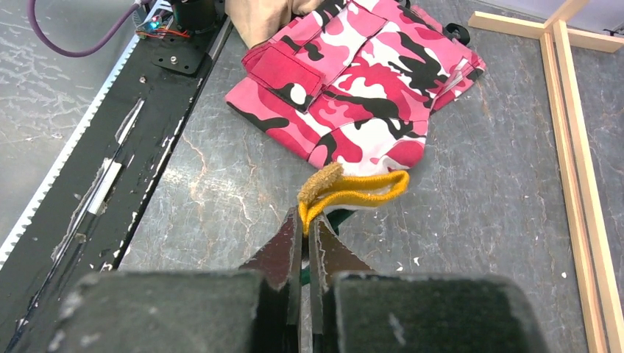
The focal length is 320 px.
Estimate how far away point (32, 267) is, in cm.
36.2
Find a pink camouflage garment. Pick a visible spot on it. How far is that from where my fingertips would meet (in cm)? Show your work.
Where the fingertips would meet: at (307, 213), depth: about 15.0 cm
Pink camouflage garment: at (360, 68), depth: about 45.9 cm
Forward = object depth - fingertip depth = 45.9 - 15.0 = 30.9 cm
Right of the fingertips: about 7.5 cm
Down from the fingertips: about -17.5 cm
Total distance = sqrt(forward^2 + right^2 + down^2) = sqrt(30.9^2 + 7.5^2 + (-17.5)^2) = 36.3 cm
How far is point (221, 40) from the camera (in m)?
0.501
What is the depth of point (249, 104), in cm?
43.6
